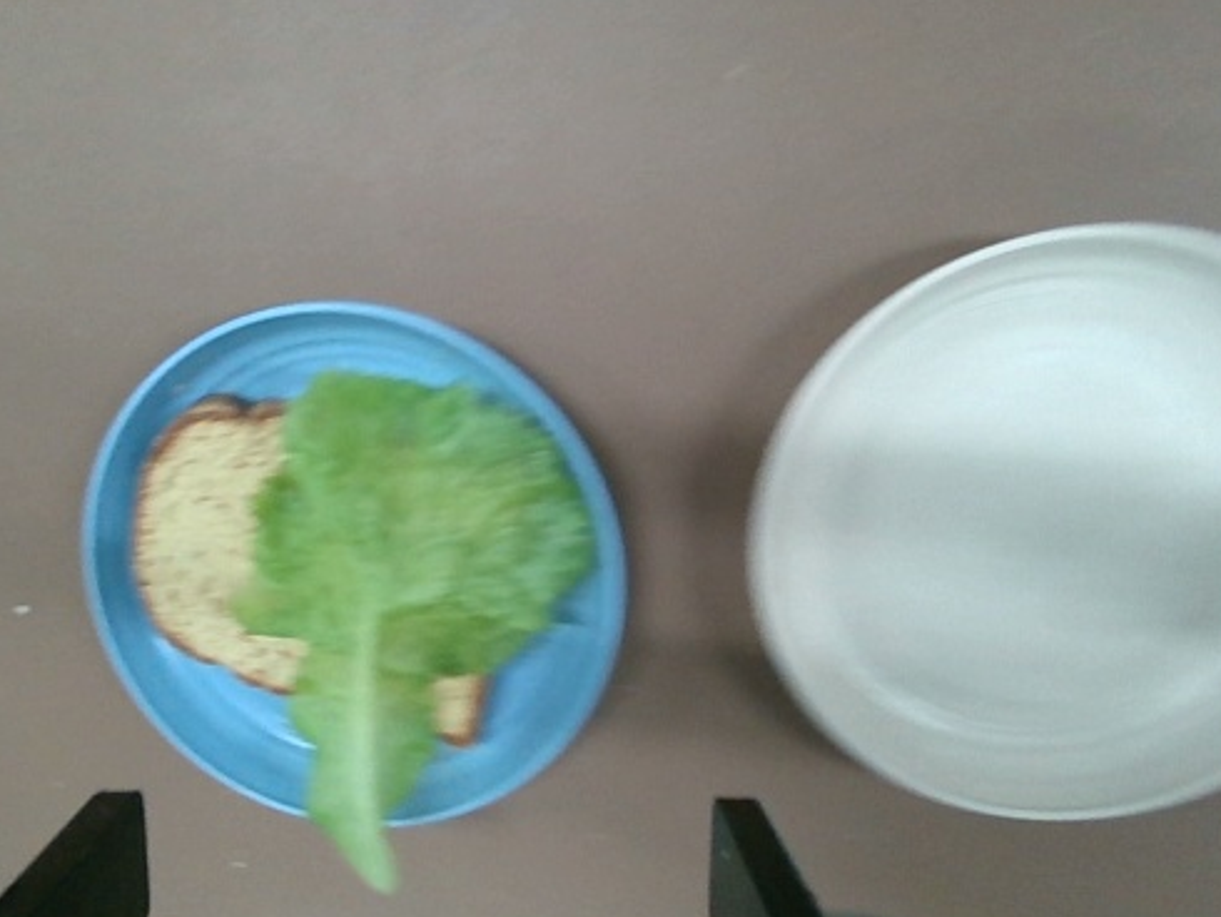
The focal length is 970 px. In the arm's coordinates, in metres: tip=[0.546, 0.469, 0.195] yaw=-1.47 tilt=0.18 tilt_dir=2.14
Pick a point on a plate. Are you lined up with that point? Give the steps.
Plate: pixel (559, 728)
Spot straight below the gripper: (543, 550)
Gap right in the picture: about 0.005 m
Gap up in the picture: about -0.070 m
Picture right, in the arm's axes = (cos(yaw), sin(yaw)) = (cos(-1.47), sin(-1.47)) = (0.101, -0.995)
Picture up, in the arm's axes = (-sin(yaw), cos(yaw)) = (0.995, 0.101)
Move = gap right * picture right + gap up * picture up = 0.005 * (0.101, -0.995) + (-0.070) * (0.995, 0.101) = (-0.069, -0.012) m
New position = tip + move = (0.546, 0.469) + (-0.069, -0.012) = (0.477, 0.457) m
Length of the move = sqrt((-0.069)^2 + (-0.012)^2) = 0.070 m
Lined up (within 0.02 m)? 0.070 >= 0.02, so no
